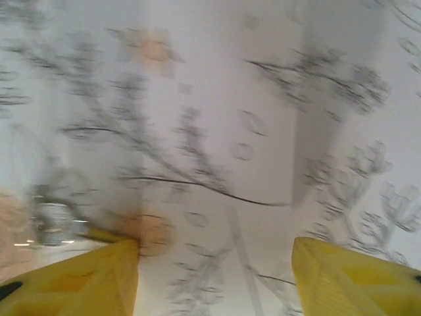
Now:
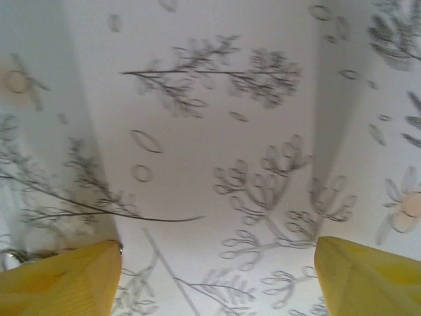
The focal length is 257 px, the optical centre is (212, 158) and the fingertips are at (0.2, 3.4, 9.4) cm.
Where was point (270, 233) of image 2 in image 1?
[344, 231]
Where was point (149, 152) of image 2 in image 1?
[253, 133]
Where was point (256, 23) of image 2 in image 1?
[361, 45]
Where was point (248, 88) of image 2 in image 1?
[347, 95]
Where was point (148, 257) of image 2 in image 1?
[225, 239]
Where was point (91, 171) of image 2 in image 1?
[199, 141]
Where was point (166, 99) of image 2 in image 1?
[278, 90]
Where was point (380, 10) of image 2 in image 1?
out of view
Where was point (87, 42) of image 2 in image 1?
[226, 31]
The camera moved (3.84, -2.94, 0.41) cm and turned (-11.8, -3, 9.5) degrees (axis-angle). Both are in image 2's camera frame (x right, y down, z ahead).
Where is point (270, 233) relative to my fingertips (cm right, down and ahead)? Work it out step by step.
In image 1: (344, 231)
Lens distortion: small
Corrected for the turn = (344, 231) rotated by (11.8, 3, -9.5) degrees = (363, 154)
Parallax in x = 363 - 270 = 93 px
Pixels from centre = 363 - 212 = 151 px
Depth = (focal length * move right - pixels from centre * move ahead) / parallax = (257 * 3.84 - 151 * 0.41) / 93 = (986.88 - 61.91) / 93 = 924.97 / 93 = 9.9 cm
Right of the camera = (x - centre x) * depth / focal length = (270 - 212) * 9.9 / 257 = 2.2 cm
Down from the camera = (y - centre y) * depth / focal length = (233 - 158) * 9.9 / 257 = 2.9 cm
From the fingertips = (right, down, depth) - fingertips = (2.2, 2.9, 9.9) - (0.2, 3.4, 9.4) = (2.0, -0.5, 0.5) cm
Between the fingers? maybe
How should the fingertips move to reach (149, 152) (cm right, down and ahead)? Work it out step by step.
In image 1: (253, 133)
Lens distortion: small
Corrected for the turn = (253, 133) rotated by (11.8, 3, -9.5) degrees = (260, 69)
Parallax in x = 260 - 149 = 111 px
Pixels from centre = 260 - 212 = 48 px
Depth = (focal length * move right - pixels from centre * move ahead) / parallax = (257 * 3.84 - 48 * 0.41) / 111 = (986.88 - 19.68) / 111 = 967.2 / 111 = 8.7 cm
Right of the camera = (x - centre x) * depth / focal length = (149 - 212) * 8.7 / 257 = -2.1 cm
Down from the camera = (y - centre y) * depth / focal length = (152 - 158) * 8.7 / 257 = -0.2 cm
From the fingertips = (right, down, depth) - fingertips = (-2.1, -0.2, 8.7) - (0.2, 3.4, 9.4) = (-2.3, -3.6, -0.7) cm
Between the fingers? no
